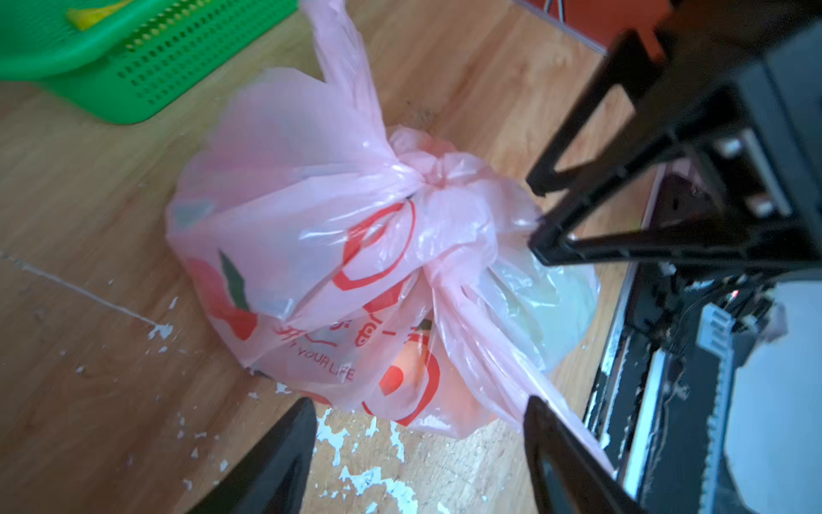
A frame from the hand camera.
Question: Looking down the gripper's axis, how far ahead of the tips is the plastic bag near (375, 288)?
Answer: About 0.058m

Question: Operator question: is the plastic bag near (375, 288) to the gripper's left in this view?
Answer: Yes

